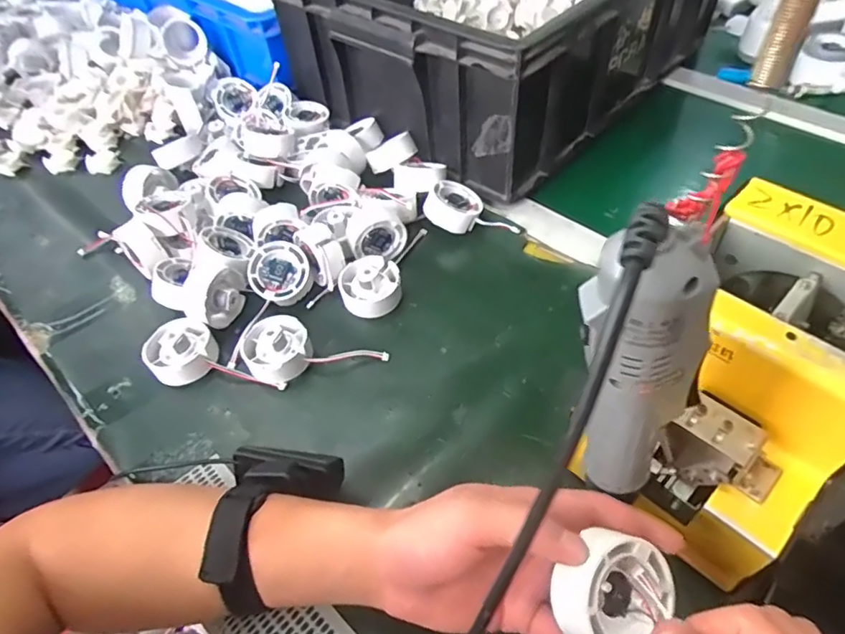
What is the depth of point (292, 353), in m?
0.448
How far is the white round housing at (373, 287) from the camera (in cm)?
50.9
